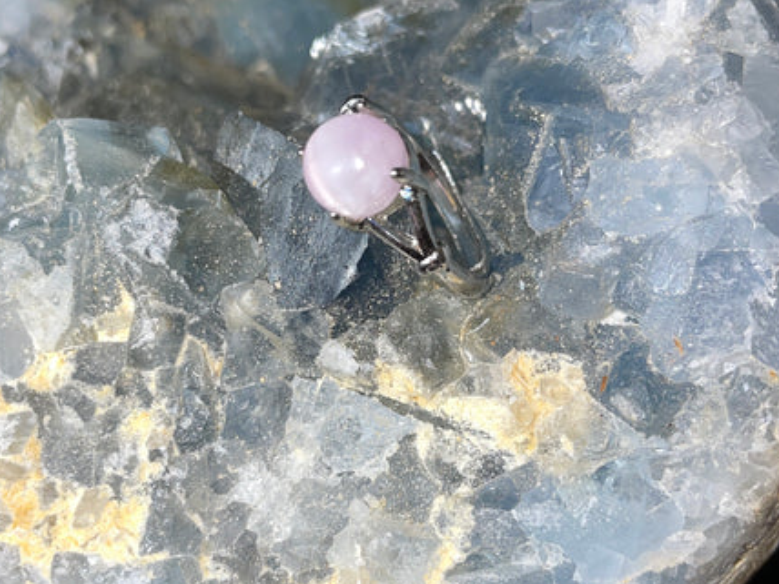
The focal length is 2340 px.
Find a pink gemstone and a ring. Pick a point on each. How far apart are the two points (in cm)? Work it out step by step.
Pink gemstone: pixel (354, 164), depth ≈ 17.9 cm
Ring: pixel (395, 184), depth ≈ 18.0 cm
Gap in the image plane ≈ 0.4 cm
Depth gap = 18.0 - 17.9 = 0.1 cm
Distance = √(gap in the image plane² + depth gap²) = √(0.4² + 0.1²) = 0.4 cm
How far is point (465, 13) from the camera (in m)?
0.200
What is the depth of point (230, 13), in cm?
22.4
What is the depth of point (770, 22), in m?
0.187
